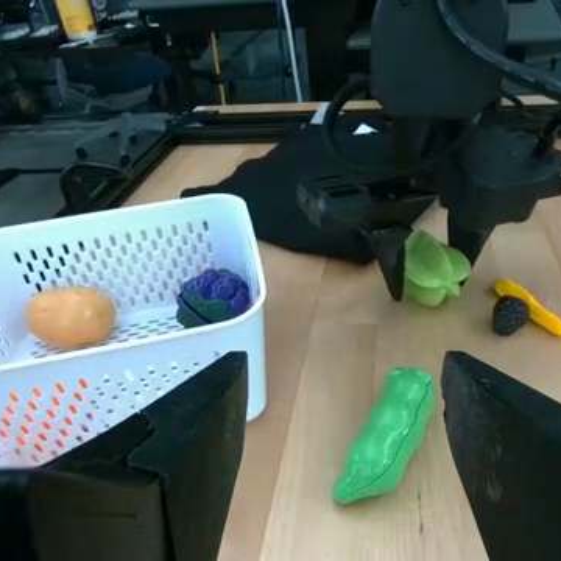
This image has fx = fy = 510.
How would the fingertips need to move, in m along the camera axes x right, y down, z forward, to reach the tan potato? Give x, y, z.
=> (-0.166, -0.001, 0.230)
If the gripper had to move its fingertip point to the green pea pod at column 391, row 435, what x, y, z displacement in m along the camera axes (x right, y down, z forward) would that be?
=> (0.035, 0.055, 0.141)
